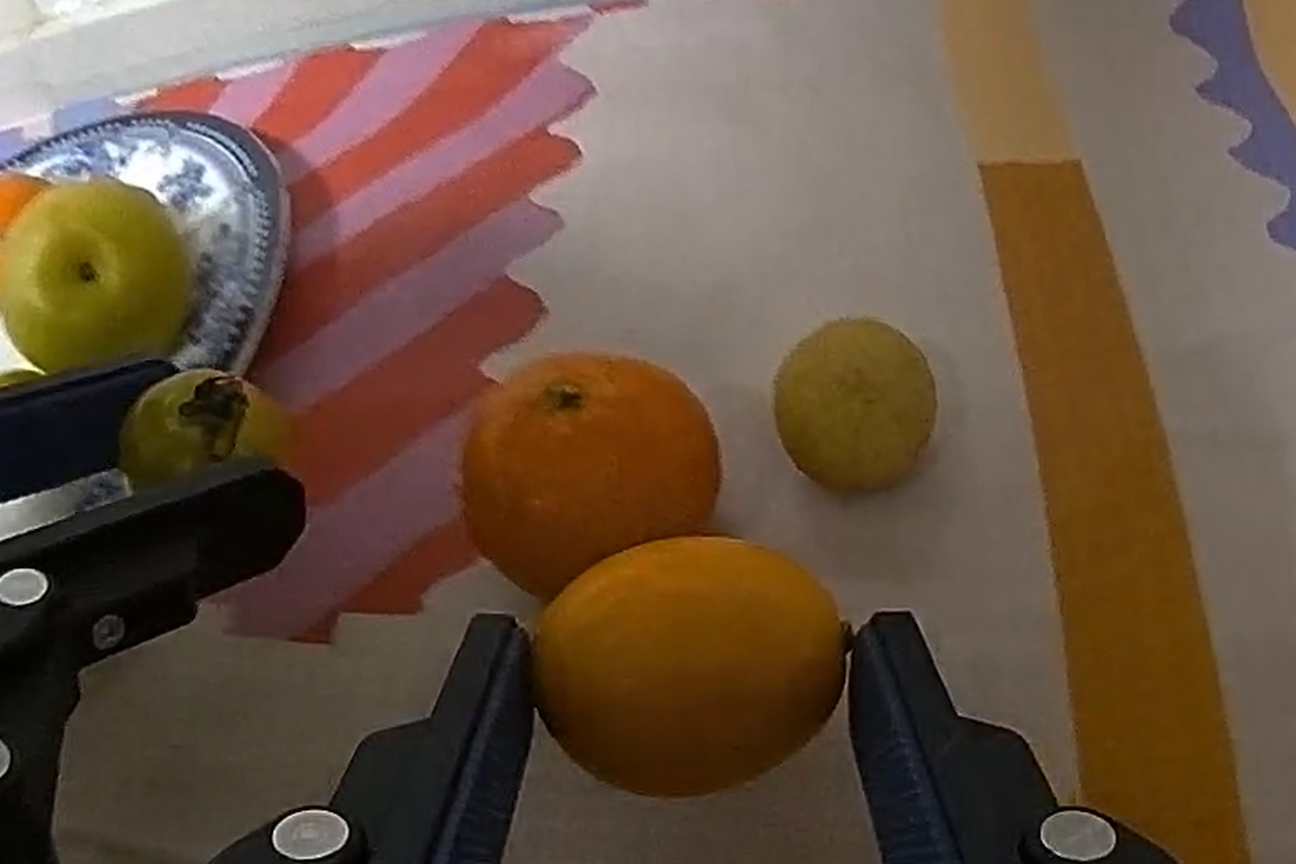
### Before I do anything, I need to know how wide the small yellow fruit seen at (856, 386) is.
Around 27 millimeters, I'd say.

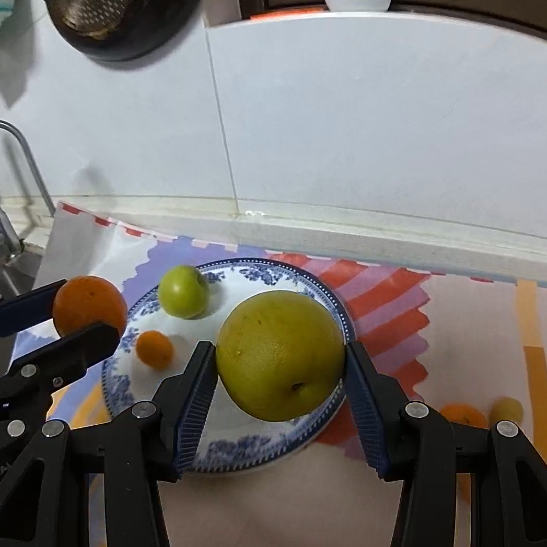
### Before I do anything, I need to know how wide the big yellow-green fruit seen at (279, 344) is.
Around 45 millimeters, I'd say.

